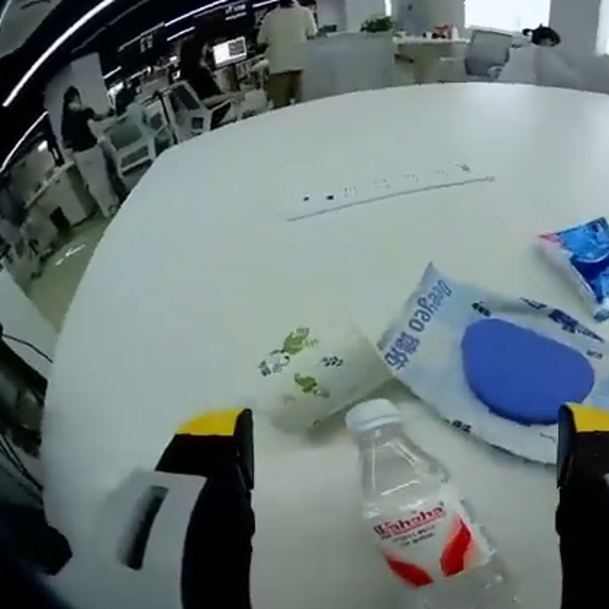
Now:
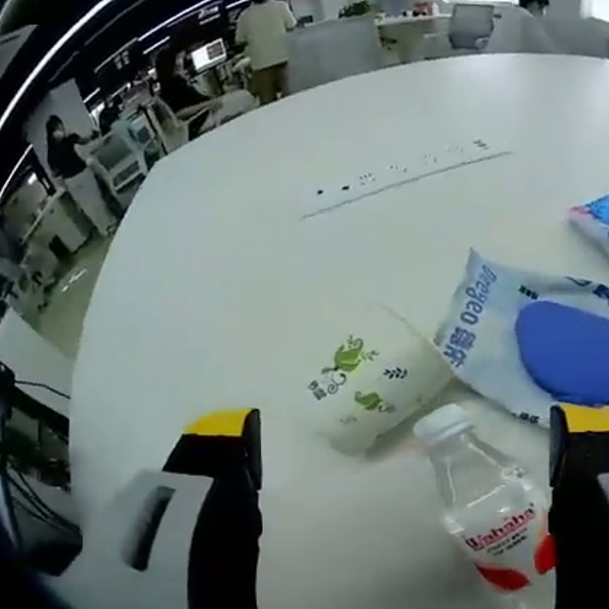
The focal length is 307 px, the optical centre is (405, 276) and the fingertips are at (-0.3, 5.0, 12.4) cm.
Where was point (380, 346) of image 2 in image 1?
[321, 336]
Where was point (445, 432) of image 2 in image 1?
[372, 423]
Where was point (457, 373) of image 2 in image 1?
[397, 374]
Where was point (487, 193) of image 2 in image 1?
[461, 214]
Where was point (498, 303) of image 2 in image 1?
[449, 316]
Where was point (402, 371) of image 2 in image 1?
[338, 360]
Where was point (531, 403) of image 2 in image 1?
[466, 413]
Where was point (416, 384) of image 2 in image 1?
[351, 375]
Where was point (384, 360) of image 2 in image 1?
[324, 348]
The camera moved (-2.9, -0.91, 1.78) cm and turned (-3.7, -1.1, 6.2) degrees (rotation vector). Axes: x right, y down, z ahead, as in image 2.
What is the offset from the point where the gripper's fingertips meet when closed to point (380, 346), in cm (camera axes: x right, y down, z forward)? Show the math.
Same point in image 1: (321, 336)
Lens distortion: small
Corrected for the turn = (321, 336) rotated by (3.7, 1.1, -6.2) degrees = (334, 324)
Parallax in x = 334 - 380 = -46 px
Pixels from centre = 334 - 405 = -71 px
Depth = (focal length * move right - pixels from centre * move ahead) / parallax = (307 * (-2.9) - (-71) * 1.78) / (-46) = (-890.3 - (-126.38)) / (-46) = -763.92 / (-46) = 16.6 cm
Right of the camera = (x - centre x) * depth / focal length = (380 - 405) * 16.6 / 307 = -1.4 cm
Down from the camera = (y - centre y) * depth / focal length = (346 - 276) * 16.6 / 307 = 3.8 cm
Offset = (right, down, depth) - fingertips = (-1.4, 3.8, 16.6) - (-0.3, 5.0, 12.4) = (-1.1, -1.2, 4.2) cm
Between the fingers? no
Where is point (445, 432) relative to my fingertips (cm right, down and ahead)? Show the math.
Same point in image 1: (372, 423)
Lens distortion: too large to triangulate
Depth by eye ≈ 15.0 cm
Right of the camera ≈ 2.2 cm
Down from the camera ≈ 8.5 cm
Offset = (right, down, depth) - fingertips = (2.2, 8.5, 15.0) - (-0.3, 5.0, 12.4) = (2.5, 3.5, 2.6) cm
Between the fingers? no
